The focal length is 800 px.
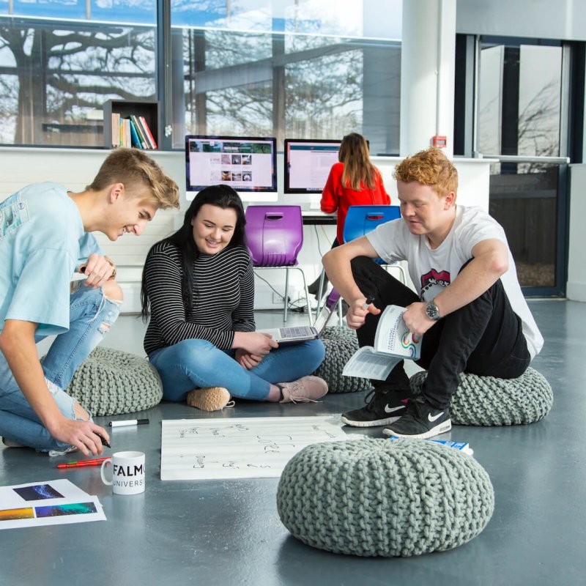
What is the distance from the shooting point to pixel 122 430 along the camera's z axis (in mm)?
2398

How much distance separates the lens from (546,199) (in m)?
6.92

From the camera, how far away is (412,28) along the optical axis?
6.07 meters

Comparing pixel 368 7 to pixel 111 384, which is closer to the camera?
pixel 111 384

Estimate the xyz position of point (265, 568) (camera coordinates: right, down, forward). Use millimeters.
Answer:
(-48, 479, 1400)

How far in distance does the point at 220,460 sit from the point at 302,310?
12.1 feet

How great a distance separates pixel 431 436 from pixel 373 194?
287cm

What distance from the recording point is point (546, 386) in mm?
2512

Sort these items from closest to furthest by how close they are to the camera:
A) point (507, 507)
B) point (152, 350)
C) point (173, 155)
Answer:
point (507, 507), point (152, 350), point (173, 155)

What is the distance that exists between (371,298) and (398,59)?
4.71 meters

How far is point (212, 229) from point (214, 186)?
0.48 feet

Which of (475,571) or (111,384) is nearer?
(475,571)

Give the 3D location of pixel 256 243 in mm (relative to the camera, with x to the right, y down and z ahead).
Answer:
(-213, -290, 4723)

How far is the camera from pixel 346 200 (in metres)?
4.98

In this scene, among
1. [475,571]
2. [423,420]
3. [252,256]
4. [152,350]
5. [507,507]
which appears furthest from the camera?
[252,256]

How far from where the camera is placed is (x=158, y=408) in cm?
271

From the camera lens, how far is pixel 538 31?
6590mm

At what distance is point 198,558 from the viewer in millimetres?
1438

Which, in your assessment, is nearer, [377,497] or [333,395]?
[377,497]

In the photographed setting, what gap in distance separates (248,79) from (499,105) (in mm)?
2120

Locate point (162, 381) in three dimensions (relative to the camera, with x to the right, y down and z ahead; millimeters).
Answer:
(-449, 305, 2758)

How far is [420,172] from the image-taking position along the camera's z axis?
2.25 metres

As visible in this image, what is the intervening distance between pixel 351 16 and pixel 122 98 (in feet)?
6.56
